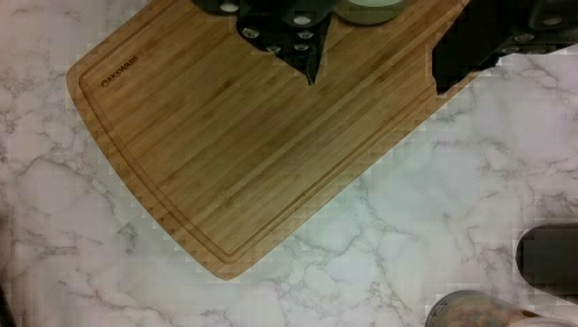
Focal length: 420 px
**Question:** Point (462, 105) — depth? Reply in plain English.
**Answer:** The estimated depth of point (462, 105) from the camera is 18.3in.

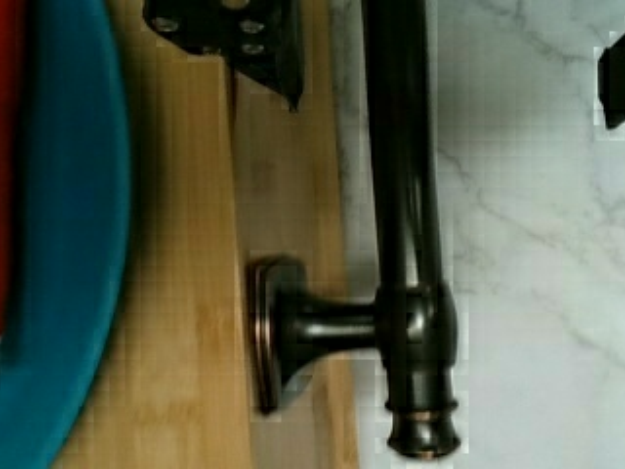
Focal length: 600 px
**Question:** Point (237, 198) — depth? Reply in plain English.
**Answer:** The estimated depth of point (237, 198) from the camera is 6.9in.

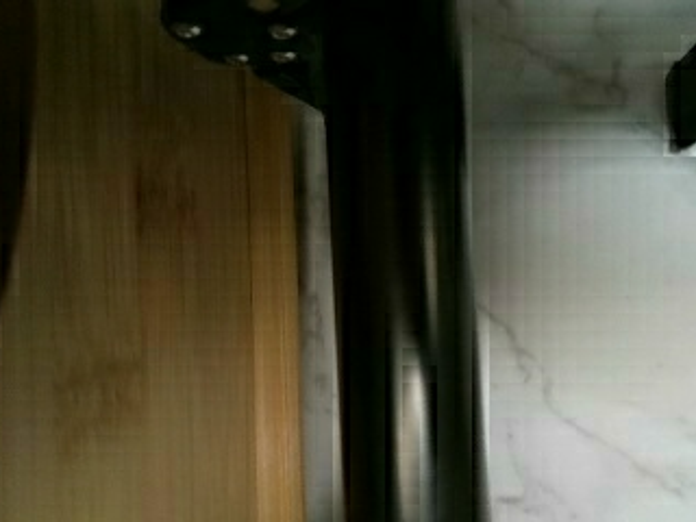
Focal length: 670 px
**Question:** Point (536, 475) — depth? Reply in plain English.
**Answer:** The estimated depth of point (536, 475) from the camera is 6.8in.

